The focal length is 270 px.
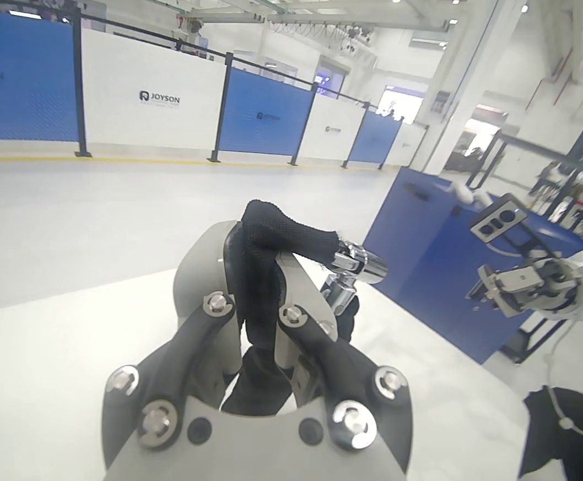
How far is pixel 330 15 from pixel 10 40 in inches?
223.70

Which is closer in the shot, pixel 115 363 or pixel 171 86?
pixel 115 363

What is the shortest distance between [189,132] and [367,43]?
4.94m

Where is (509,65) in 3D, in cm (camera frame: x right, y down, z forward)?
(420.8, -337.2, 526.7)

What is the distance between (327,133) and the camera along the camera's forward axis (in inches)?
164.32

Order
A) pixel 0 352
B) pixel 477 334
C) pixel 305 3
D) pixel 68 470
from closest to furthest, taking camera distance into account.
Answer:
pixel 68 470
pixel 0 352
pixel 477 334
pixel 305 3

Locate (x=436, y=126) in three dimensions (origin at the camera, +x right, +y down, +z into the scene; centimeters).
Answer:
(237.8, -187.1, 459.7)

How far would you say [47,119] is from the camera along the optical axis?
2097 mm

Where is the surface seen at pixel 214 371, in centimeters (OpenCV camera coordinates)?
(-2.5, 4.2, 8.1)

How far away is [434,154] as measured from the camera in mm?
4665

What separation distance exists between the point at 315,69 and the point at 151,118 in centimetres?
454.1

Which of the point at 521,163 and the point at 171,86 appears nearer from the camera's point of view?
the point at 171,86

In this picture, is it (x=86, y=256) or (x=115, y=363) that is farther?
(x=86, y=256)

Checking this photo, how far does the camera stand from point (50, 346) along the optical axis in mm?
299

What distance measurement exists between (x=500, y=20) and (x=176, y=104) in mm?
4562

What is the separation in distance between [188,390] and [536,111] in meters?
7.40

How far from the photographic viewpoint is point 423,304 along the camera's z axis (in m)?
1.09

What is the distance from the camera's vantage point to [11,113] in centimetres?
189.5

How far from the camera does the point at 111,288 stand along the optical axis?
41.1 centimetres

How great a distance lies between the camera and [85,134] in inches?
93.12

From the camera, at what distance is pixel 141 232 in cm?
169.4

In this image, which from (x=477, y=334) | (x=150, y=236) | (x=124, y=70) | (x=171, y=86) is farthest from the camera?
(x=171, y=86)

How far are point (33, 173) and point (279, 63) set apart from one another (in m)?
5.55
